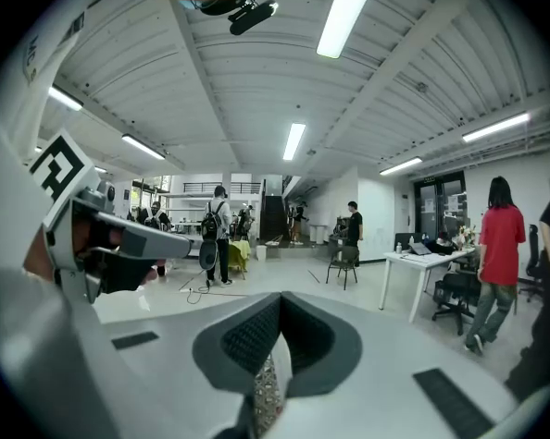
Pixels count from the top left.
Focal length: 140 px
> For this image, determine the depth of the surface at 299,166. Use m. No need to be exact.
4.2m
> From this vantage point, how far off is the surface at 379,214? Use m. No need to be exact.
3.4m
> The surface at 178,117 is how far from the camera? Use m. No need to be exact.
1.8m
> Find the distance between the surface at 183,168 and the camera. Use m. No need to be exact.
3.9m
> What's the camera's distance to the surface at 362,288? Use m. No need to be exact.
2.0m
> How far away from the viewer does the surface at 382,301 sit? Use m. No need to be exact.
1.3m
